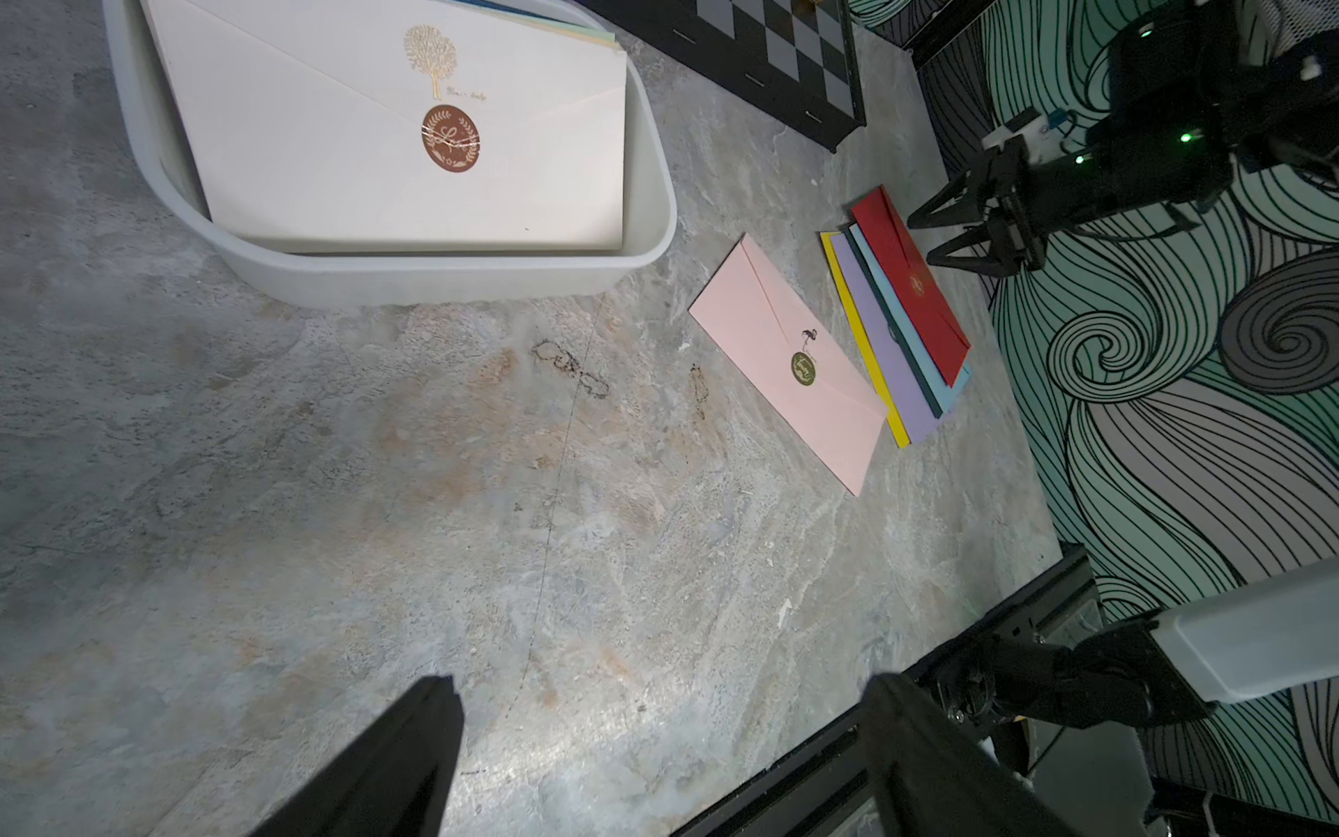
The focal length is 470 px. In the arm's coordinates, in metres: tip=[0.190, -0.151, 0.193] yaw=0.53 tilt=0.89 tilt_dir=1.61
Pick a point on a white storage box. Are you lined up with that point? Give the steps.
White storage box: at (435, 279)
Spot straight below the gripper: (484, 619)
Offset right in the picture ≈ -0.048 m
Offset up in the picture ≈ 0.154 m
Picture right, in the arm's axes = (cos(yaw), sin(yaw)) = (cos(0.53), sin(0.53)) = (0.863, 0.506)
Picture up, in the arm's axes = (-sin(yaw), cos(yaw)) = (-0.506, 0.863)
Move = offset right × picture right + offset up × picture up = -0.048 × (0.863, 0.506) + 0.154 × (-0.506, 0.863) = (-0.119, 0.109) m
New position = tip + move = (0.190, -0.151) + (-0.119, 0.109) = (0.071, -0.042) m
Distance to move = √((-0.119)² + 0.109²) = 0.161 m
Lined up (within 0.02 m)? 0.161 ≥ 0.02, so no
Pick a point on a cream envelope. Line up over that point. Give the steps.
Cream envelope: at (405, 144)
Spot straight below the gripper: (484, 619)
Offset right in the picture ≈ -0.071 m
Offset up in the picture ≈ 0.220 m
Picture right, in the arm's axes = (cos(yaw), sin(yaw)) = (cos(0.53), sin(0.53)) = (0.863, 0.506)
Picture up, in the arm's axes = (-sin(yaw), cos(yaw)) = (-0.506, 0.863)
Move = offset right × picture right + offset up × picture up = -0.071 × (0.863, 0.506) + 0.220 × (-0.506, 0.863) = (-0.173, 0.154) m
New position = tip + move = (0.190, -0.151) + (-0.173, 0.154) = (0.017, 0.003) m
Distance to move = √((-0.173)² + 0.154²) = 0.232 m
Already lined up (within 0.02 m)? 0.232 ≥ 0.02, so no
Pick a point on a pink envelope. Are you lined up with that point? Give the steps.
Pink envelope: at (789, 361)
Spot straight below the gripper: (484, 619)
Offset right in the picture ≈ 0.241 m
Offset up in the picture ≈ 0.192 m
Picture right, in the arm's axes = (cos(yaw), sin(yaw)) = (cos(0.53), sin(0.53)) = (0.863, 0.506)
Picture up, in the arm's axes = (-sin(yaw), cos(yaw)) = (-0.506, 0.863)
Move = offset right × picture right + offset up × picture up = 0.241 × (0.863, 0.506) + 0.192 × (-0.506, 0.863) = (0.111, 0.288) m
New position = tip + move = (0.190, -0.151) + (0.111, 0.288) = (0.301, 0.137) m
Distance to move = √(0.111² + 0.288²) = 0.309 m
Lined up (within 0.02 m)? 0.309 ≥ 0.02, so no
